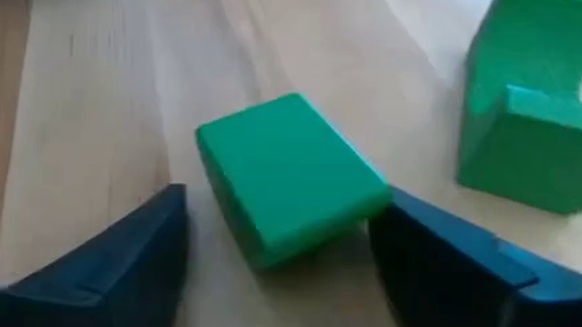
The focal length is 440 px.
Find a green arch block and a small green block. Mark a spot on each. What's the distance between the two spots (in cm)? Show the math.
Green arch block: pixel (543, 112), depth ~ 9.3 cm
Small green block: pixel (287, 183), depth ~ 8.7 cm
Gap in the image plane ~ 5.8 cm
Depth gap = 9.3 - 8.7 = 0.6 cm
Straight-line distance = sqrt(gap in the image plane**2 + depth gap**2) = sqrt(5.8**2 + 0.6**2) = 5.8 cm
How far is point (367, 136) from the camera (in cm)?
12.7
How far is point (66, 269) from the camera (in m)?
0.065
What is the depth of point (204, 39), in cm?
15.6
